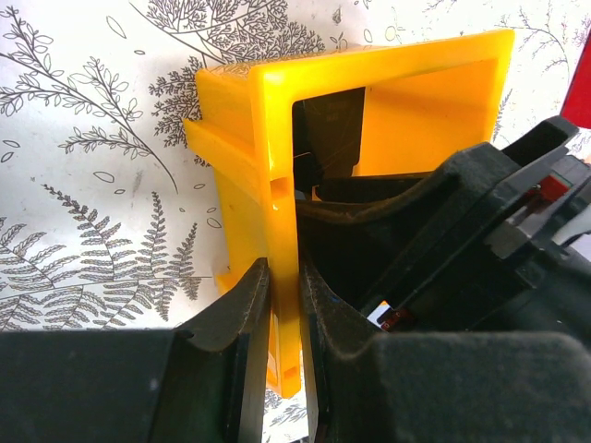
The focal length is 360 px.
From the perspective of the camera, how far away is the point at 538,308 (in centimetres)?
10.7

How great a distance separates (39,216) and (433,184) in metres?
0.151

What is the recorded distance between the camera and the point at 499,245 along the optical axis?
92mm

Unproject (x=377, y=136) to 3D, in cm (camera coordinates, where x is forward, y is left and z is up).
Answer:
(21.1, -5.2, 5.2)

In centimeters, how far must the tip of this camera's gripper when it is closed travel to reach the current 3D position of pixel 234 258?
5.6

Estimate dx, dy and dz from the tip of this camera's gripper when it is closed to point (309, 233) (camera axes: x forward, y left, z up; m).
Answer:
(0.009, -0.011, 0.014)

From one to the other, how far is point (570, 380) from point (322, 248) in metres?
0.122

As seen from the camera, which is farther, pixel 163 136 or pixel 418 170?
pixel 418 170

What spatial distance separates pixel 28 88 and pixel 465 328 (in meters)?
0.172

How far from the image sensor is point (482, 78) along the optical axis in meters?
0.153

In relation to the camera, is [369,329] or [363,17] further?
[363,17]

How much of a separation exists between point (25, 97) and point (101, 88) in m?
0.026

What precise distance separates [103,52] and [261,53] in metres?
0.069

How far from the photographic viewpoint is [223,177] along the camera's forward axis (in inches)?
6.72

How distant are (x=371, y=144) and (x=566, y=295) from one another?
0.134 metres

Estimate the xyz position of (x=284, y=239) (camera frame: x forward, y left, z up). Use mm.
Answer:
(120, 1, -5)

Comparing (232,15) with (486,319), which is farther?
(232,15)

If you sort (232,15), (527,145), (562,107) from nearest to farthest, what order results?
(527,145) < (232,15) < (562,107)

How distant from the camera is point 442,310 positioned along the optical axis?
0.119m

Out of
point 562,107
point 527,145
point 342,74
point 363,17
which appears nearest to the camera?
point 342,74

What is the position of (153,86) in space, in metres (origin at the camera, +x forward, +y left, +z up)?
(0.152, 0.057, 0.058)

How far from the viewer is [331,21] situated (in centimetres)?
18.4

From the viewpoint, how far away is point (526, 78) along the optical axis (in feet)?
1.007

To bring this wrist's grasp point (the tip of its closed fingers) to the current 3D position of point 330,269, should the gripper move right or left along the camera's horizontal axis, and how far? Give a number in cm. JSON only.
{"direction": "right", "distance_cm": 1.9}

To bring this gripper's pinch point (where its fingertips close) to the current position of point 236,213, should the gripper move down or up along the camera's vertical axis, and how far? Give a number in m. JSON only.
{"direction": "up", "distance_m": 0.023}

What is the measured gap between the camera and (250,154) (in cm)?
11.7

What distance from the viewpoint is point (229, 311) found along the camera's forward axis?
90 mm
